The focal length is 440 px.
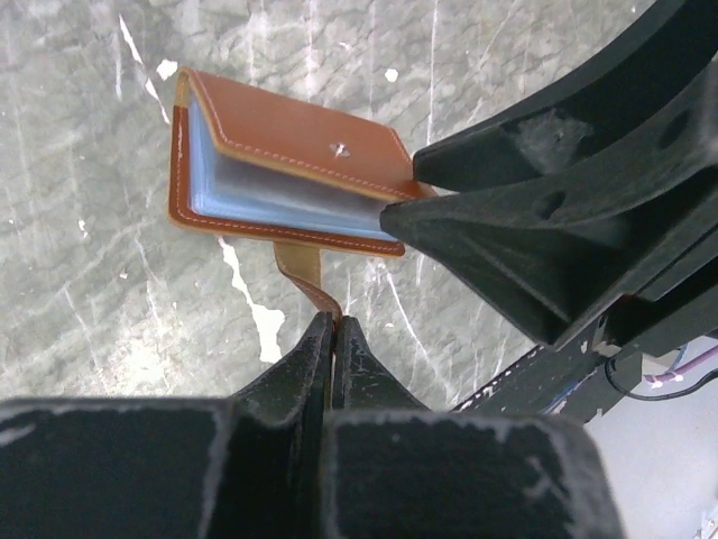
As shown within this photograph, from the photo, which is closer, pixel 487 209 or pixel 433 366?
pixel 487 209

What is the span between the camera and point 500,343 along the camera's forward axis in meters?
0.33

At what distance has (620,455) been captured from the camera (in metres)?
0.46

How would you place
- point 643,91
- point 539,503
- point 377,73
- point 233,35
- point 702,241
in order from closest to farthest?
point 539,503 → point 702,241 → point 643,91 → point 233,35 → point 377,73

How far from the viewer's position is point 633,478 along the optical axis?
1.615 ft

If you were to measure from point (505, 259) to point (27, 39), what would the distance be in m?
0.19

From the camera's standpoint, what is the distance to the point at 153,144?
18.5 centimetres

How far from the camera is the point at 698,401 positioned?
0.54 meters

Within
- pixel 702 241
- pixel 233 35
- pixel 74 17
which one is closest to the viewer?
pixel 702 241

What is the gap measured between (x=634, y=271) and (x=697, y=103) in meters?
0.04

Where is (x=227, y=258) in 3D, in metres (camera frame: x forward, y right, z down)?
(0.210, -0.063, -0.006)

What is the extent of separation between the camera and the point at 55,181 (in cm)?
17.0

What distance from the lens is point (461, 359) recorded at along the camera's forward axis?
307 mm

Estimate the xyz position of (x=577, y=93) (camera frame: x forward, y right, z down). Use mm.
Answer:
(133, 67, -55)

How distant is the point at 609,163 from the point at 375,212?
0.10 meters

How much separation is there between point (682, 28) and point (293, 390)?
0.427ft

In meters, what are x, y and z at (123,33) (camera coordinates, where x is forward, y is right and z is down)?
(0.171, -0.092, -0.094)

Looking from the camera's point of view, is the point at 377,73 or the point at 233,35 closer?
the point at 233,35

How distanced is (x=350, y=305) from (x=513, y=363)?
15.9cm

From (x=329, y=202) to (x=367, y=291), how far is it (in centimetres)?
9.1

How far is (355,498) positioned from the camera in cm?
3.6

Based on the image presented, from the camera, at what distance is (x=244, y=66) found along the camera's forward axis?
0.642 feet
